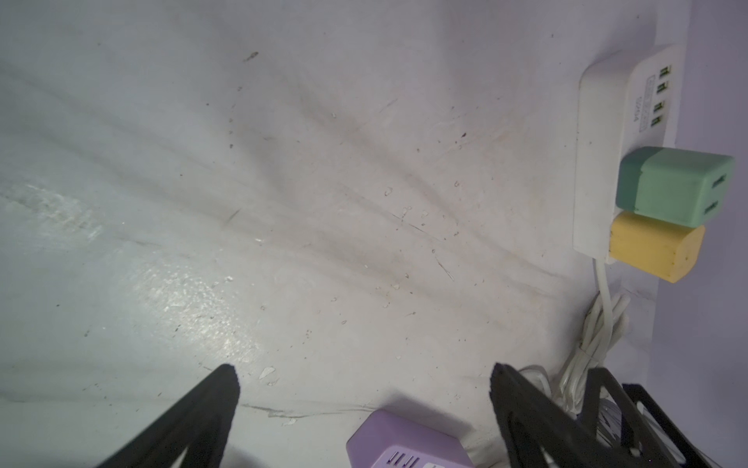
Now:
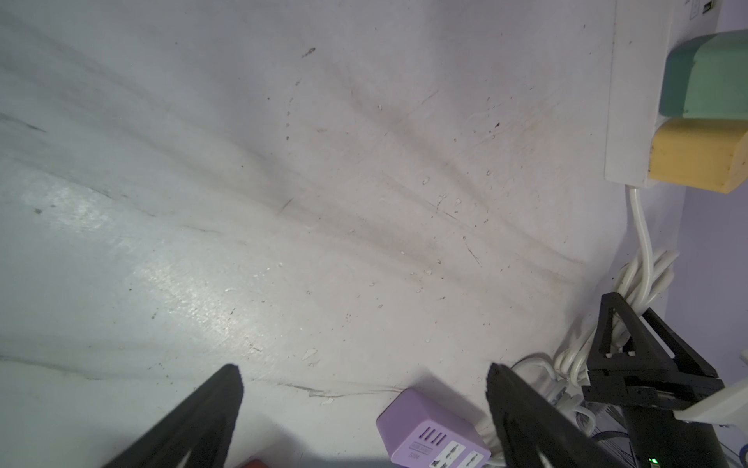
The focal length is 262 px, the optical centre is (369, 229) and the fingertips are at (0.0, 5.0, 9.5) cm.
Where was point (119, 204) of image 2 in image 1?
[40, 215]
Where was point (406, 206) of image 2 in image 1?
[367, 218]
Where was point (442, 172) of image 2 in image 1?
[406, 183]
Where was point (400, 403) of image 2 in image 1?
[371, 425]
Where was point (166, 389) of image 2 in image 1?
[105, 411]
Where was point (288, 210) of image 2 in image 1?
[235, 222]
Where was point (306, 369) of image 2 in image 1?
[263, 388]
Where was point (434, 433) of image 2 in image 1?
[405, 457]
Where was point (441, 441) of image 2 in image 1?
[414, 464]
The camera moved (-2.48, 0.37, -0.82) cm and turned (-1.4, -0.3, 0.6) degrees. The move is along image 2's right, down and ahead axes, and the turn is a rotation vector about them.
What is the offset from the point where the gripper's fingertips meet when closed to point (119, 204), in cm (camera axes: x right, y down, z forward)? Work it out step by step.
In image 1: (40, 215)
Lens distortion: small
Corrected for the turn = (40, 215) rotated by (1.4, 0.3, -0.6) degrees = (43, 212)
Shift in x = 43 - 119 = -76 px
Pixels from centre = 43 - 369 = -326 px
Depth = (focal length * move right - pixels from centre * move ahead) / shift = (262 * (-2.48) - (-326) * (-0.82)) / (-76) = (-649.76 - 267.32) / (-76) = -917.08 / (-76) = 12.1 cm
Right of the camera = (x - centre x) * depth / focal length = (119 - 369) * 12.1 / 262 = -11.5 cm
Down from the camera = (y - centre y) * depth / focal length = (204 - 229) * 12.1 / 262 = -1.2 cm
Offset = (right, down, depth) - fingertips = (-11.5, -1.2, 12.1) - (0.0, 5.0, 9.5) = (-11.5, -6.2, 2.6) cm
Between the fingers? no
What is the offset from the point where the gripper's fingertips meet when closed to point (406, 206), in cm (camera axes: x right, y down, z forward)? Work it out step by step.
In image 1: (367, 218)
Lens distortion: small
Corrected for the turn = (367, 218) rotated by (1.4, 0.3, -0.6) degrees = (368, 212)
Shift in x = 368 - 406 = -38 px
Pixels from centre = 368 - 369 = -1 px
Depth = (focal length * move right - pixels from centre * move ahead) / shift = (262 * (-2.48) - (-1) * (-0.82)) / (-38) = (-649.76 - 0.82) / (-38) = -650.58 / (-38) = 17.1 cm
Right of the camera = (x - centre x) * depth / focal length = (406 - 369) * 17.1 / 262 = 2.4 cm
Down from the camera = (y - centre y) * depth / focal length = (206 - 229) * 17.1 / 262 = -1.5 cm
Offset = (right, down, depth) - fingertips = (2.4, -1.5, 17.1) - (0.0, 5.0, 9.5) = (2.4, -6.5, 7.6) cm
Between the fingers? no
